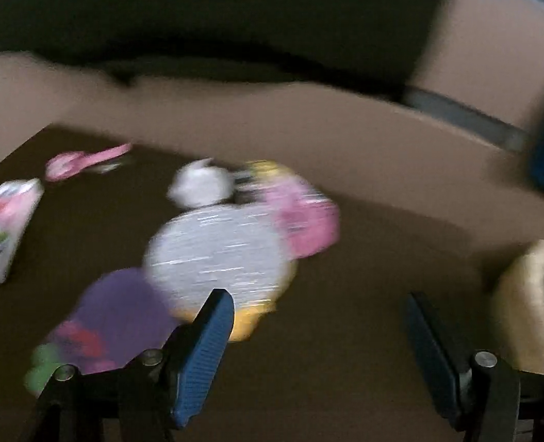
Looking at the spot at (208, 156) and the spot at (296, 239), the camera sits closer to the spot at (296, 239).
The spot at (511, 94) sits 8.6 inches from the camera.
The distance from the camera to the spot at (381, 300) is 9.9 inches.
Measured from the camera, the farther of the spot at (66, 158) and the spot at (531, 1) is the spot at (66, 158).
